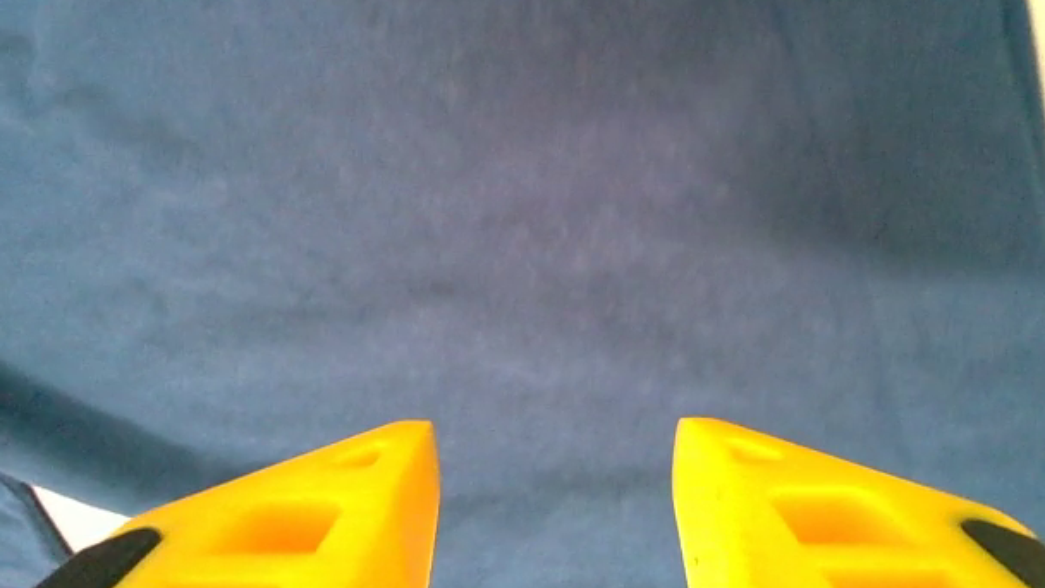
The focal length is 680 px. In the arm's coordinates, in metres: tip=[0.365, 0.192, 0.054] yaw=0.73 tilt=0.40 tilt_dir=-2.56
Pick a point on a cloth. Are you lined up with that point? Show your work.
Cloth: pixel (547, 121)
Going straight down, the gripper lands at: (637, 302)
Error right in the image ≈ -0.017 m
Error up in the image ≈ 0.034 m
Image right, in the arm's axes = (cos(yaw), sin(yaw)) = (cos(0.73), sin(0.73)) = (0.745, 0.667)
Image up, in the arm's axes = (-sin(yaw), cos(yaw)) = (-0.667, 0.745)
Move = error right · image right + error up · image up = -0.017 · (0.745, 0.667) + 0.034 · (-0.667, 0.745) = (-0.035, 0.014) m
Goal = tip + move = (0.365, 0.192) + (-0.035, 0.014) = (0.330, 0.206) m
Length of the move = √((-0.035)² + 0.014²) = 0.038 m
Lined up (within 0.02 m)? 0.038 ≥ 0.02, so no
